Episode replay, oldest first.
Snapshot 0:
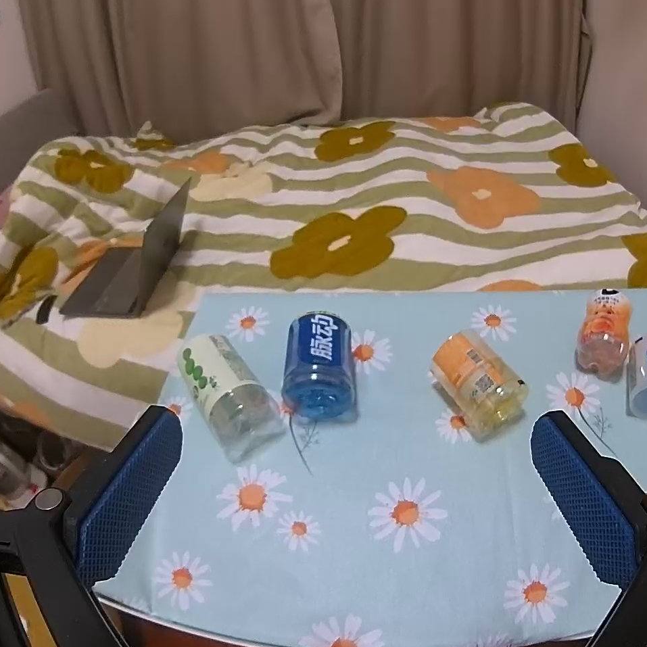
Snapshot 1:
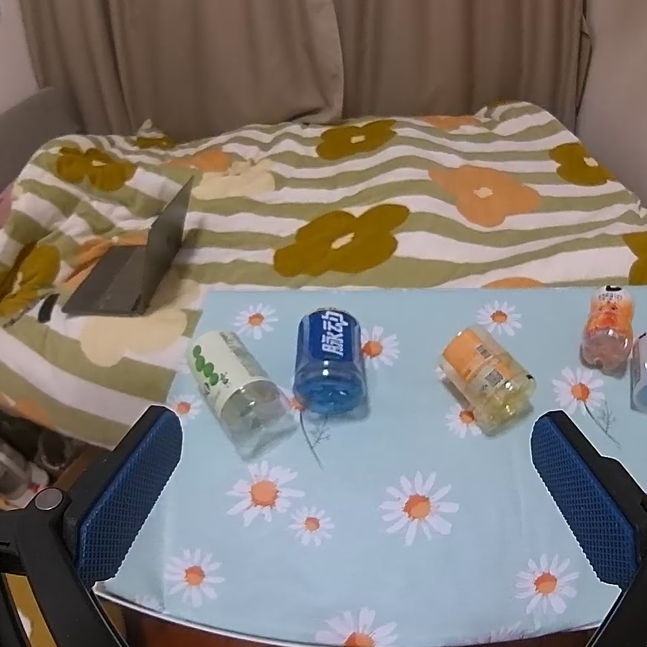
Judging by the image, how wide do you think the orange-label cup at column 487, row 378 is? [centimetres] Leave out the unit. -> 5.8
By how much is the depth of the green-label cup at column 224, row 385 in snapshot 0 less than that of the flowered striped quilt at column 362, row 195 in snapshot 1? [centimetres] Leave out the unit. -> 67.0
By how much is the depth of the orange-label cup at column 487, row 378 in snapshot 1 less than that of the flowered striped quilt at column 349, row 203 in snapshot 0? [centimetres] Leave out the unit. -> 66.9
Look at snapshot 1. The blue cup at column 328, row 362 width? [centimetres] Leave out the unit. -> 6.3
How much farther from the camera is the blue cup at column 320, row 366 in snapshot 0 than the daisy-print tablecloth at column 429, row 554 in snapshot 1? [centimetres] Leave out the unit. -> 7.6
